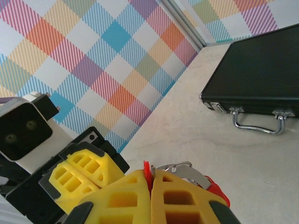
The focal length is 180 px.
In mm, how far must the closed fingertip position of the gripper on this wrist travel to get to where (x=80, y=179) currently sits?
69

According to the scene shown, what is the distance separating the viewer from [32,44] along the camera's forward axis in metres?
0.615

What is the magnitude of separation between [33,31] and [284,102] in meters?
0.730

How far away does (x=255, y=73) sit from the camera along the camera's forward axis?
38.5 cm

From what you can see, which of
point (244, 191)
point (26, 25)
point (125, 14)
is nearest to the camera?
point (244, 191)

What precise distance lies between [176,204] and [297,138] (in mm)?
343

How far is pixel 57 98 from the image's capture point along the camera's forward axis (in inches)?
26.62

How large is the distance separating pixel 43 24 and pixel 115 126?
449 millimetres

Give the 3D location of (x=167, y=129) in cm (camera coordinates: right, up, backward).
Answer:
(6.7, -5.6, -61.3)

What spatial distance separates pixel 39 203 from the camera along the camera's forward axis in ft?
0.531

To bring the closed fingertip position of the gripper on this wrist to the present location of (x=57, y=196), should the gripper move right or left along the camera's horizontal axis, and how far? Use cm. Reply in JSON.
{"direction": "left", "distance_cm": 6.6}

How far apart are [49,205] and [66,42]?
623 millimetres

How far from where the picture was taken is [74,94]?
0.696 metres

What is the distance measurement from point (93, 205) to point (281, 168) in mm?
348

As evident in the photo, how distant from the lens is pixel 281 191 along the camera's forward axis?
28.5 cm

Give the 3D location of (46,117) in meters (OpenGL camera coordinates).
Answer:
(-0.096, -0.004, -0.173)

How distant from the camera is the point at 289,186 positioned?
281 millimetres

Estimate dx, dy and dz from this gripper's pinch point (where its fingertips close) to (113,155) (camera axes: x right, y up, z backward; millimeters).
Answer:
(-41, -14, -118)

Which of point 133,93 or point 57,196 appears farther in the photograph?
point 133,93

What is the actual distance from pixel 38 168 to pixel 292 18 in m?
0.651

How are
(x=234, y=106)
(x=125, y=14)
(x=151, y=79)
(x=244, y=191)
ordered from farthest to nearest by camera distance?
(x=151, y=79)
(x=125, y=14)
(x=234, y=106)
(x=244, y=191)

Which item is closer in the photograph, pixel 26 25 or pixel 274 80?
pixel 274 80

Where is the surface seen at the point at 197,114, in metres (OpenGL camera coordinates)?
(0.149, -0.006, -0.546)

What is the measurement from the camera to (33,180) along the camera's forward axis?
0.530 ft

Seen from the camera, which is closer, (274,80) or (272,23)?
(274,80)

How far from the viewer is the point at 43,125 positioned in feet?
0.563

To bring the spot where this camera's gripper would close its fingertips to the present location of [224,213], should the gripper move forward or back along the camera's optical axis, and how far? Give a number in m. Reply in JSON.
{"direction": "back", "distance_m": 0.036}
